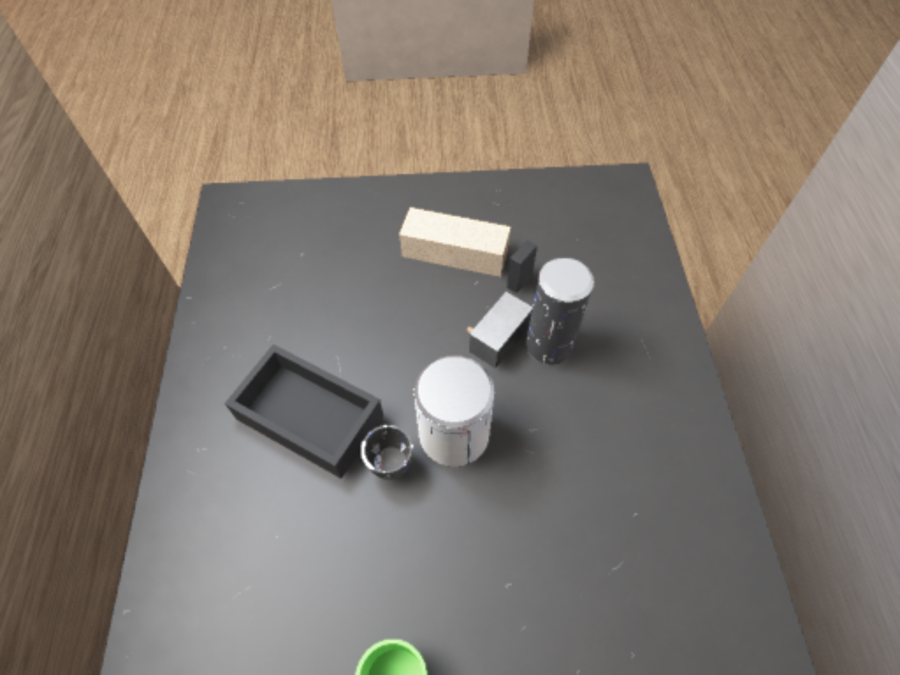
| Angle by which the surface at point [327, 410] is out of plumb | 90° |
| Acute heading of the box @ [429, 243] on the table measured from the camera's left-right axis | 15° |
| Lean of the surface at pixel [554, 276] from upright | 88° |
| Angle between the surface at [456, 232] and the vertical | 90° |
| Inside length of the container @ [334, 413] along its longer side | 5 inches |
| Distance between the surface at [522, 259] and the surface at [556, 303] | 5 inches |
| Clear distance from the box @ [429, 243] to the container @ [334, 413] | 8 inches |
